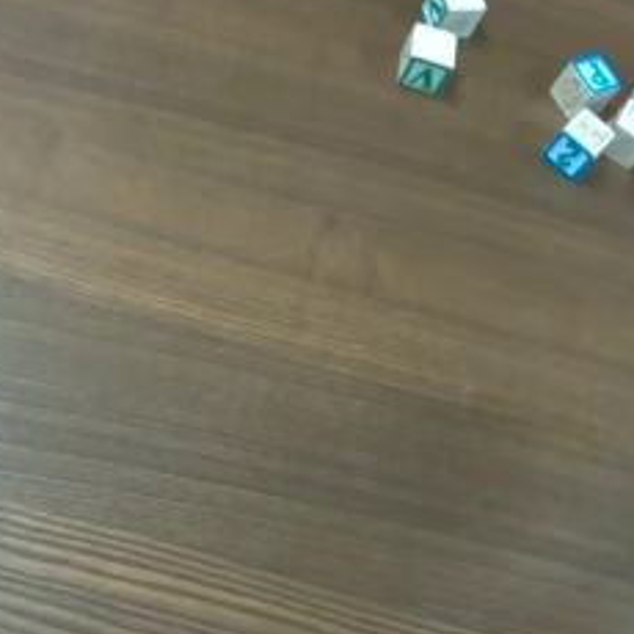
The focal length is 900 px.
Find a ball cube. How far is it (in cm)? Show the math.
Location: (585, 86)
Edge pixels: (557, 104), (614, 66)
Size in pixels = √((614 - 557)² + (104 - 66)²) = 69 px
Actual size ≈ 4.5 cm
Distance from the camera = focal length × actual size / size in pixels = 900 × 4.5 / 69 = 58.7 cm
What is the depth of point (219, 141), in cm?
55.2
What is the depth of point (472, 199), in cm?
58.3
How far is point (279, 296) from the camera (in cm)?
51.8
